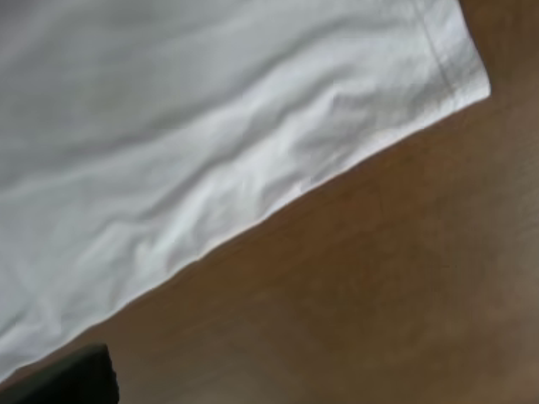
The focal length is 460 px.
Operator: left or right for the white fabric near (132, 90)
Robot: left
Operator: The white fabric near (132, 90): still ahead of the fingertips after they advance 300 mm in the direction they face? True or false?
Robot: False
